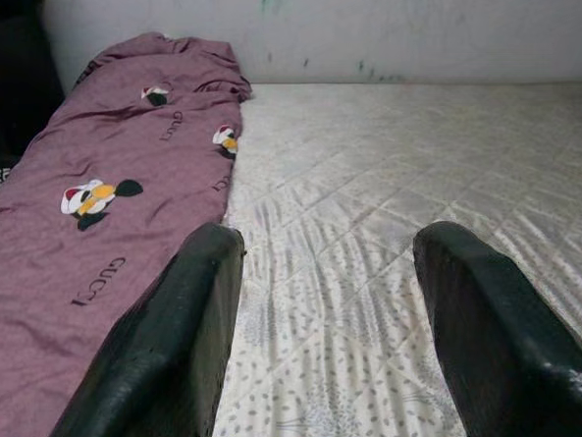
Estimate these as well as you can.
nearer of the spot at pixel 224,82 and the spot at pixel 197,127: spot at pixel 197,127
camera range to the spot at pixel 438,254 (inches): 3.6
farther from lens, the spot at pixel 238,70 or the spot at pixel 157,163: spot at pixel 238,70
